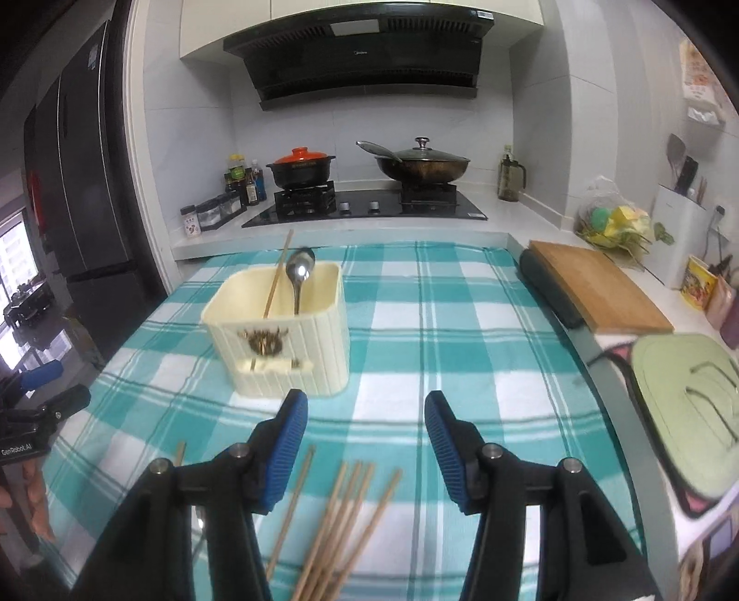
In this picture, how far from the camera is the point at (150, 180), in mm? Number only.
592

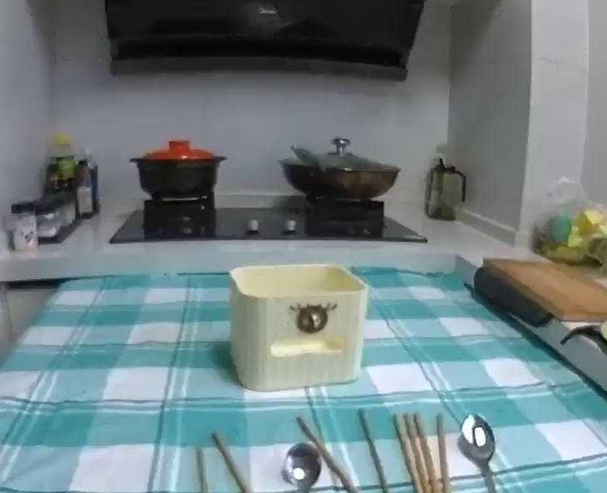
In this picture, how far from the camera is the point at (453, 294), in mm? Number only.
1019

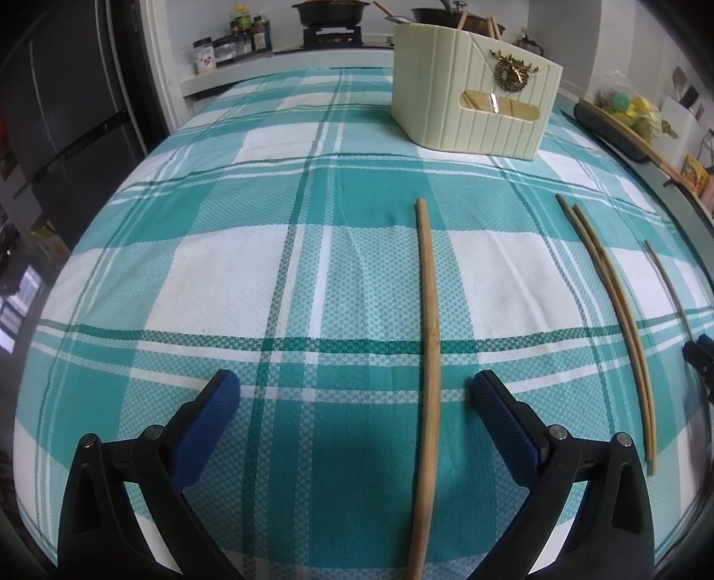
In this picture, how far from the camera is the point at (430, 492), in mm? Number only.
79

